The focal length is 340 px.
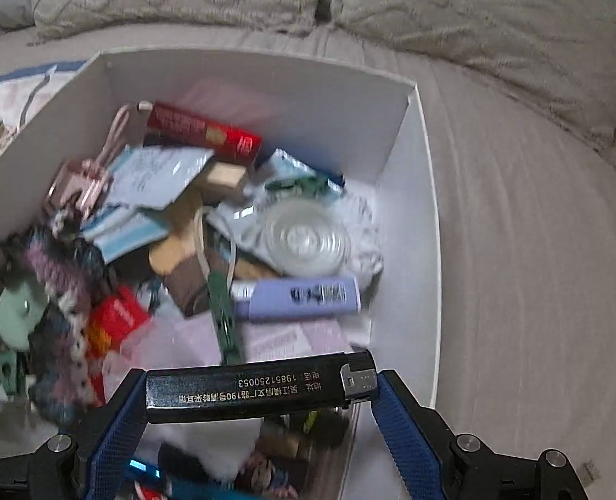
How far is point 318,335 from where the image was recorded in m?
0.192

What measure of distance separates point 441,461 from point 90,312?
0.168 metres

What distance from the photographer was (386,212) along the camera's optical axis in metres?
0.253

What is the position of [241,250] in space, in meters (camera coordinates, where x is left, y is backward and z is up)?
(0.044, -0.224, 0.000)

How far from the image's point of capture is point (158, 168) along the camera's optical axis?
0.223 meters

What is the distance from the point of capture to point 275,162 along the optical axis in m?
0.269

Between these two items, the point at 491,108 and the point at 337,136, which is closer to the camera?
the point at 337,136

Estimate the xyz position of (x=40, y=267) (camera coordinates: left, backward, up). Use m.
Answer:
(0.128, -0.126, -0.005)

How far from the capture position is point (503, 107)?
1.593ft

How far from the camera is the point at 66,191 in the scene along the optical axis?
8.16 inches

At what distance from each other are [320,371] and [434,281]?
0.204 feet

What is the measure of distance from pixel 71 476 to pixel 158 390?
0.146 feet

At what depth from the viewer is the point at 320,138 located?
0.275 meters

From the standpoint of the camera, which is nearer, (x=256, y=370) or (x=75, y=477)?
(x=75, y=477)

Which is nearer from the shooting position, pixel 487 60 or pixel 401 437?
pixel 401 437

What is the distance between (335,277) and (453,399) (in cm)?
13.7

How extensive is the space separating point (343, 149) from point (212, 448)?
24.2cm

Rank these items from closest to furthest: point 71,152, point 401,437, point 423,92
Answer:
point 401,437 → point 71,152 → point 423,92

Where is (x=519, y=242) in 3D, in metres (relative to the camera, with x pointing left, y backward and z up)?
(-0.232, -0.320, 0.014)

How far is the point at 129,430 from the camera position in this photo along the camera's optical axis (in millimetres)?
77

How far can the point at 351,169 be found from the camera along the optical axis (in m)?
0.295

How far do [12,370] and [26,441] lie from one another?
0.069m

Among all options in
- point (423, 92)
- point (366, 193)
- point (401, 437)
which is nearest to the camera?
point (401, 437)
